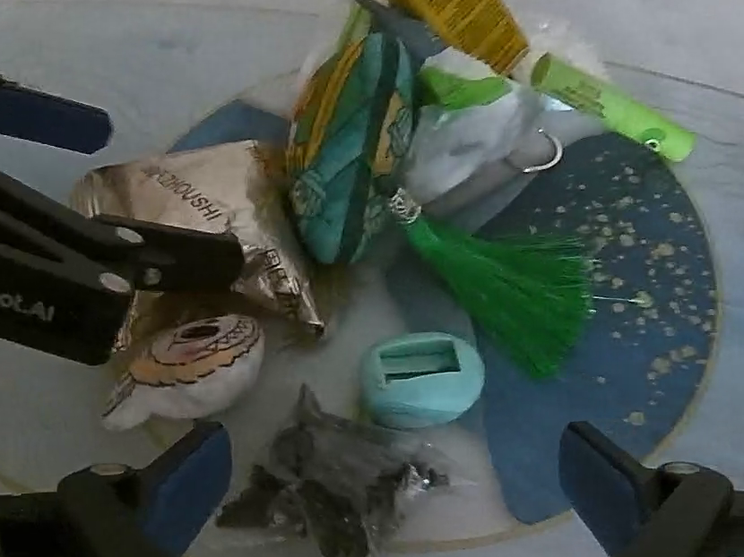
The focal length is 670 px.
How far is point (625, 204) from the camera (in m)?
0.271
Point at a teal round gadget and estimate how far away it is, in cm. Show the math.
Pixel: (419, 381)
Edges: (362, 380), (483, 380)
Apparent size = 483 - 362 = 121 px
True size: about 3.7 cm
Distance = focal length * true size / apparent size = 670 * 3.7 / 121 = 20.5 cm
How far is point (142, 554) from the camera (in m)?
0.068
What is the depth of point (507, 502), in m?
0.195
